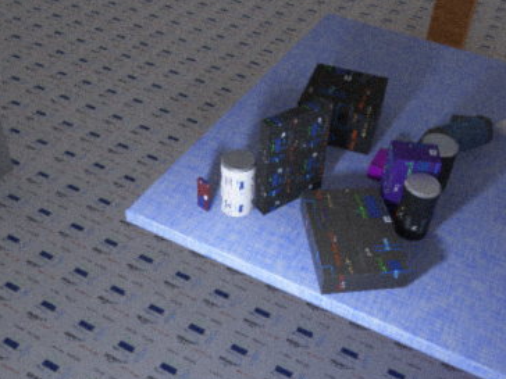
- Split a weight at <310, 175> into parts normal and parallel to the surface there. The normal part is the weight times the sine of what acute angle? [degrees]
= 0
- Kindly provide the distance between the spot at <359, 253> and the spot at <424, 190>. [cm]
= 16.2
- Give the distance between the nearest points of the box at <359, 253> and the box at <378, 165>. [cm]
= 6.8
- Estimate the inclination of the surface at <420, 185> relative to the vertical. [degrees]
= 89
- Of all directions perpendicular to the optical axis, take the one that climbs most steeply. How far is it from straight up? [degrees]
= 43
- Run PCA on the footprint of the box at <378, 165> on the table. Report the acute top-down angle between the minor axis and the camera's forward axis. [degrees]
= 60
